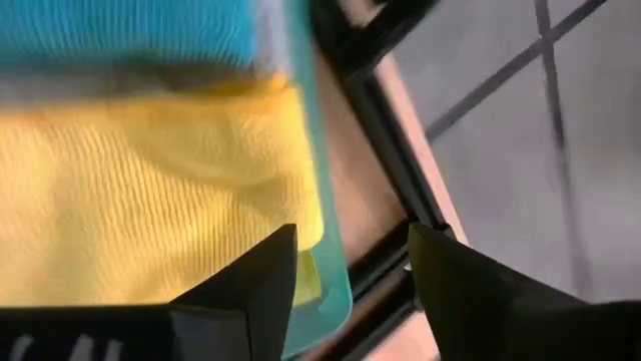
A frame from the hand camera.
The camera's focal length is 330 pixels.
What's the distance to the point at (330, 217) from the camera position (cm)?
23.3 cm.
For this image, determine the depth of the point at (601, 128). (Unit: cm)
204.6 cm.
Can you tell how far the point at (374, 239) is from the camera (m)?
0.265 m.
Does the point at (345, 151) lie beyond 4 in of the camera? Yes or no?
Yes.
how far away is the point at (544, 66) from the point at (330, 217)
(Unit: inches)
73.9 in.
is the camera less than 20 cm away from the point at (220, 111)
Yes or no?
Yes.
